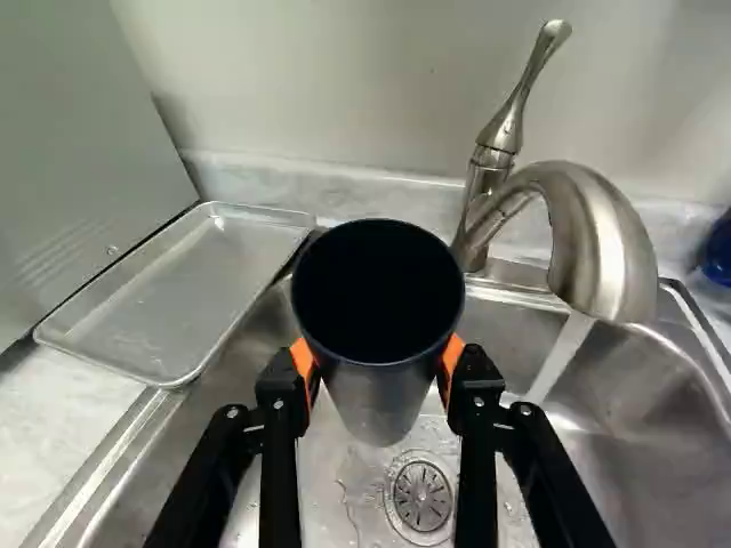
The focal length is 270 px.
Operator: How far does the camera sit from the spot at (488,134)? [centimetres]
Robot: From the lens, the spot at (488,134) is about 27.5 cm away.
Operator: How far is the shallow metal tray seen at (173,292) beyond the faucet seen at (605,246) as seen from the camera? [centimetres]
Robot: The camera's distance to the shallow metal tray seen at (173,292) is greater than its distance to the faucet seen at (605,246) by 23.3 cm.
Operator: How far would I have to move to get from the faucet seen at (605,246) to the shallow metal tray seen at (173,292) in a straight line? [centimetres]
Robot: Measured in 3D, the distance from the faucet seen at (605,246) to the shallow metal tray seen at (173,292) is 45.9 cm.
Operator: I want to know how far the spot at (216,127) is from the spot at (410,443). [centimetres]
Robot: The vector from the spot at (216,127) to the spot at (410,443) has a length of 60.7 cm.
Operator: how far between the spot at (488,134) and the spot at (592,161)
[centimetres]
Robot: Between the spot at (488,134) and the spot at (592,161), the distance is 19.4 cm.
